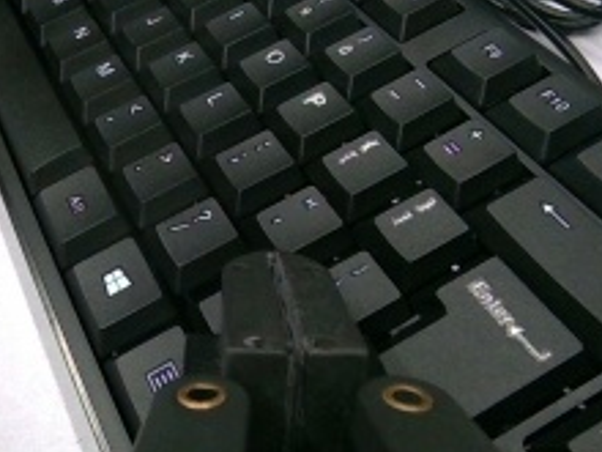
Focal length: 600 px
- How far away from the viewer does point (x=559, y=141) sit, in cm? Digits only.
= 13.1
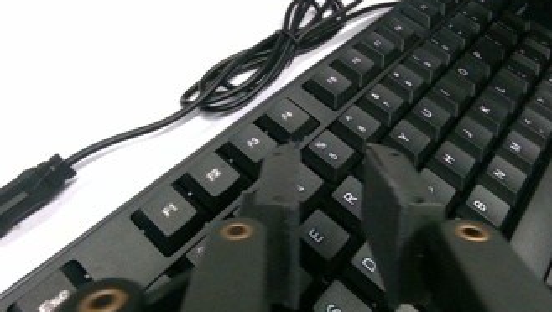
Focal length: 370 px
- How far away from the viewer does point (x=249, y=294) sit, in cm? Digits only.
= 5.5
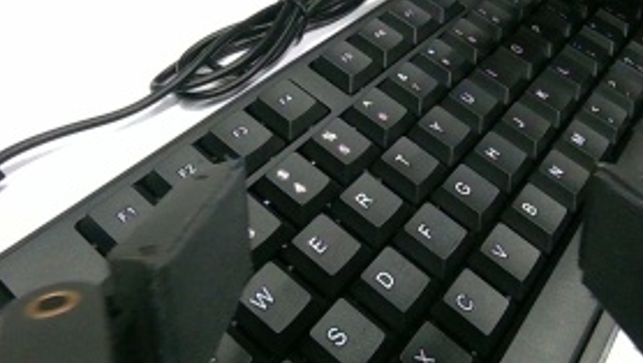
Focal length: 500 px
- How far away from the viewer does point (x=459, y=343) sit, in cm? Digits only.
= 12.2
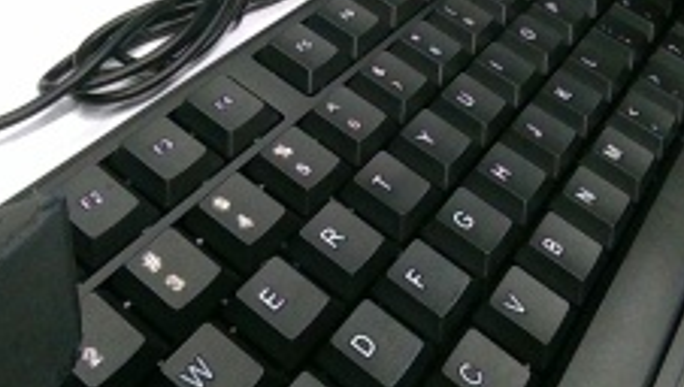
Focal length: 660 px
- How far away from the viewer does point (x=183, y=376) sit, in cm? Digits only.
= 11.2
